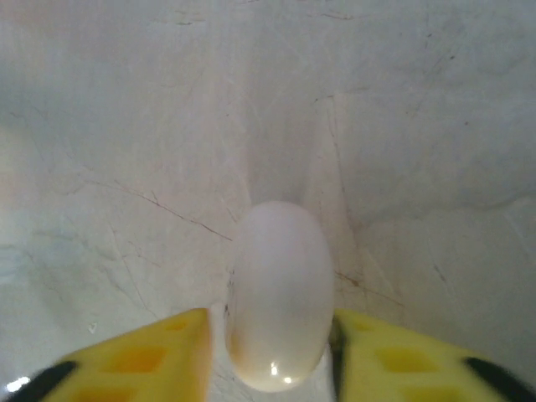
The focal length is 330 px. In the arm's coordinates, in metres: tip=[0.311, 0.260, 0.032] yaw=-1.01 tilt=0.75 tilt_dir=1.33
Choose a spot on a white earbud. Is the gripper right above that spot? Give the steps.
White earbud: at (280, 293)
Going straight down, the gripper lands at: (269, 326)
Error right in the image: about 0.009 m
Error up in the image: about 0.012 m
Image right, in the arm's axes = (cos(yaw), sin(yaw)) = (cos(-1.01), sin(-1.01)) = (0.532, -0.847)
Image up, in the arm's axes = (-sin(yaw), cos(yaw)) = (0.847, 0.532)
Move = error right * image right + error up * image up = 0.009 * (0.532, -0.847) + 0.012 * (0.847, 0.532) = (0.015, -0.001) m
Goal = tip + move = (0.311, 0.260) + (0.015, -0.001) = (0.326, 0.259) m
Distance to move = sqrt(0.015^2 + (-0.001)^2) = 0.015 m
Lined up (within 0.02 m)? 0.015 < 0.02, so yes
